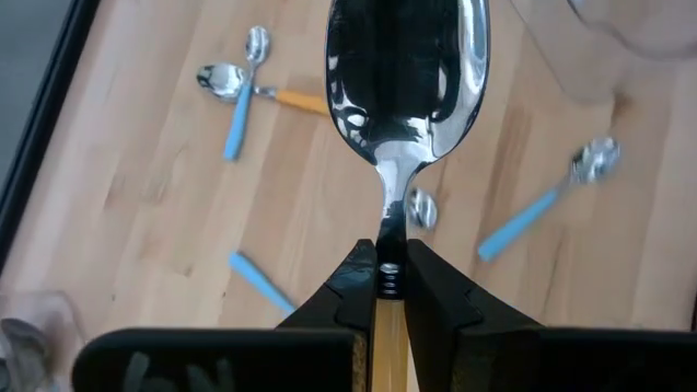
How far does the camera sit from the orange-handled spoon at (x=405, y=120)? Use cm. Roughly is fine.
Looking through the camera, the orange-handled spoon at (x=405, y=120) is about 10 cm away.

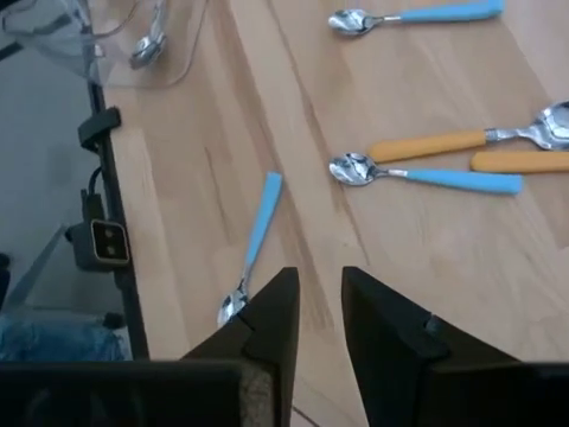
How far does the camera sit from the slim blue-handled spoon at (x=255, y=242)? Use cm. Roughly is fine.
Looking through the camera, the slim blue-handled spoon at (x=255, y=242) is about 36 cm away.

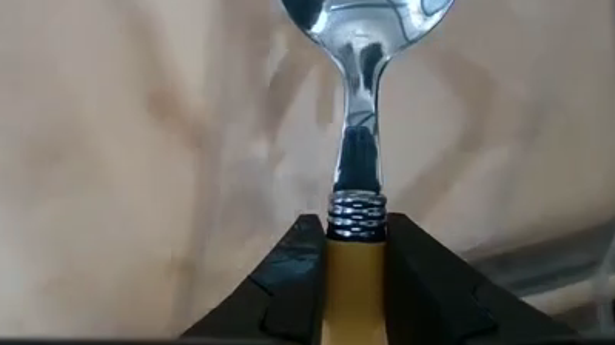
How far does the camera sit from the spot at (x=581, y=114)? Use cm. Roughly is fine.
Looking through the camera, the spot at (x=581, y=114) is about 27 cm away.

